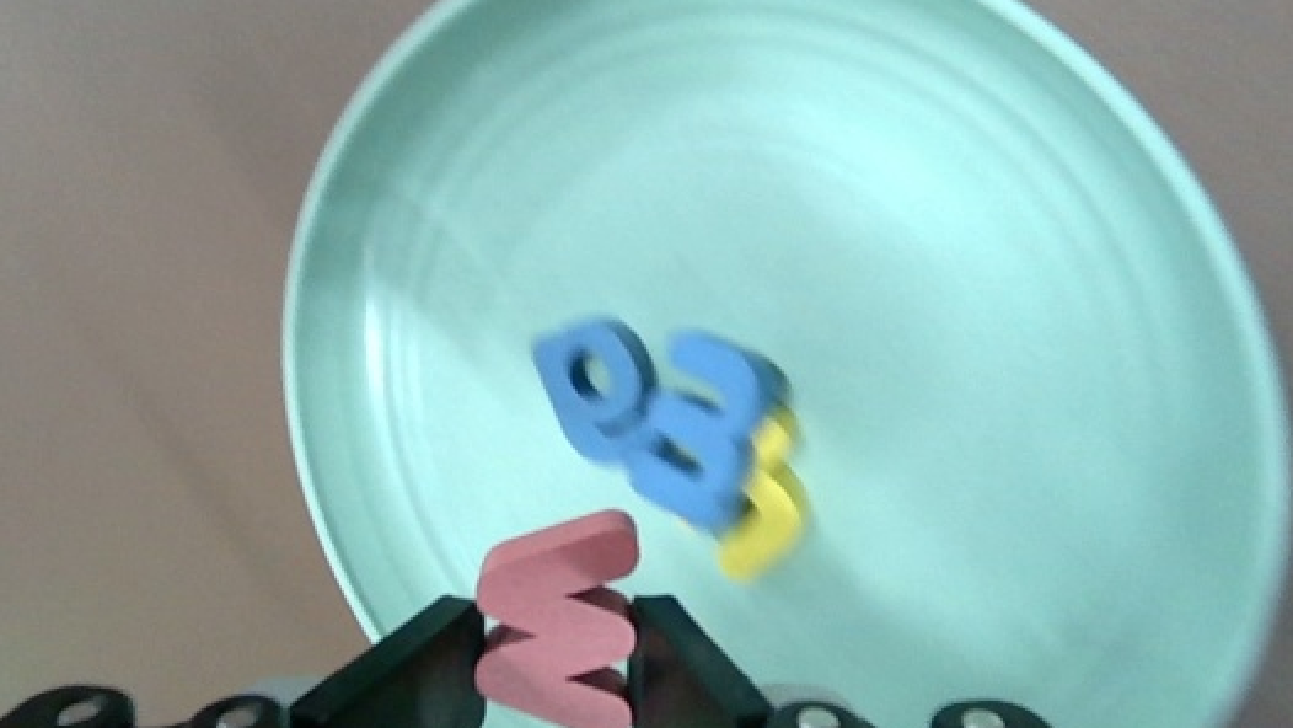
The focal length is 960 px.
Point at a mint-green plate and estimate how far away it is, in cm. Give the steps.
Position in the image: (775, 131)
Edge pixels: (304, 212), (1286, 429)
Size in the image = √((1286 − 304)² + (429 − 212)²) = 1006 px
Real size ≈ 19.0 cm
Distance from the camera = focal length × real size ÷ size in the image = 960 × 19.0 ÷ 1006 = 18.1 cm
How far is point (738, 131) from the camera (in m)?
0.191
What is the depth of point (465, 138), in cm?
21.3
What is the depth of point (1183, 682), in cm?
15.8
